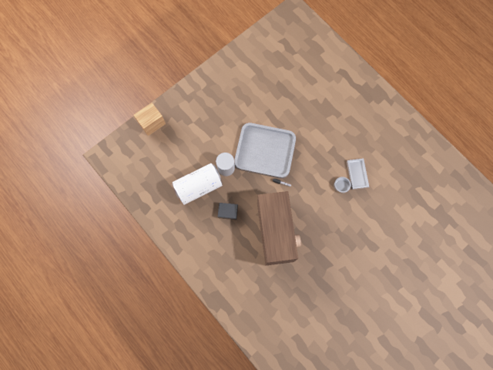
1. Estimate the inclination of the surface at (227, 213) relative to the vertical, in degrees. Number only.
89
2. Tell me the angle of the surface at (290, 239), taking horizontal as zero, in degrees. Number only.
0
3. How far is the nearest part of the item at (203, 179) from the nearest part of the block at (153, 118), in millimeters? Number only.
164
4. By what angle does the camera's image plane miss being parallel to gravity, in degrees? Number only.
76
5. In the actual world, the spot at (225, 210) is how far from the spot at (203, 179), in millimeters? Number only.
100
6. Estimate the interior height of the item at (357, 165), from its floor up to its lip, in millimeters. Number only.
8
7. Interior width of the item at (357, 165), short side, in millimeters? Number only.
36
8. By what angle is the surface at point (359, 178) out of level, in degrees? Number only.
0
